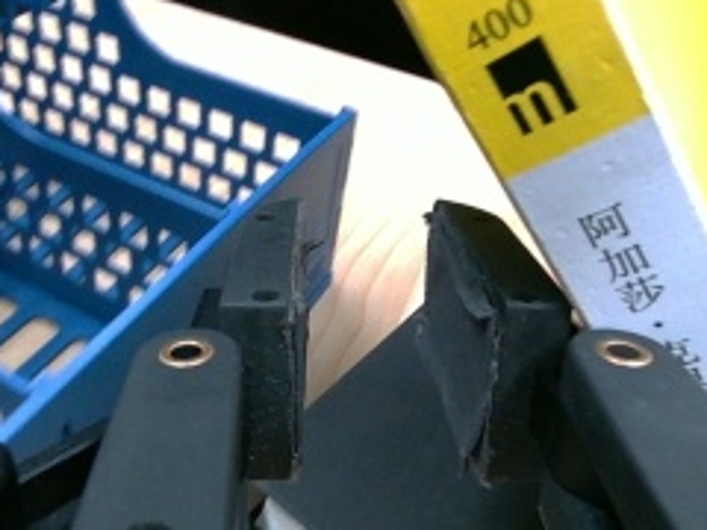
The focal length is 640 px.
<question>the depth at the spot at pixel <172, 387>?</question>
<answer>68 mm</answer>
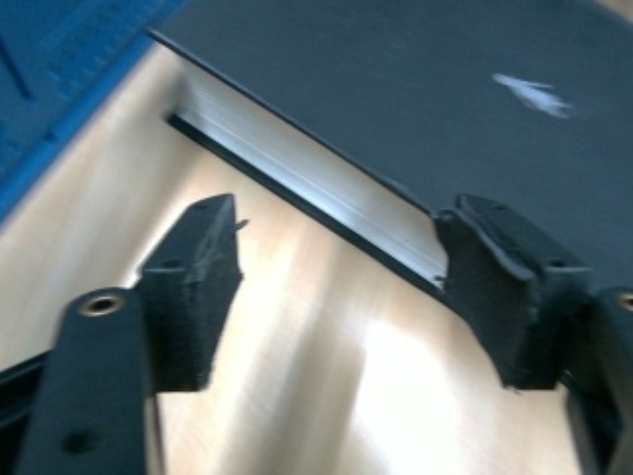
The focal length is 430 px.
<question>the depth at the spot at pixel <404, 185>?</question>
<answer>111 mm</answer>
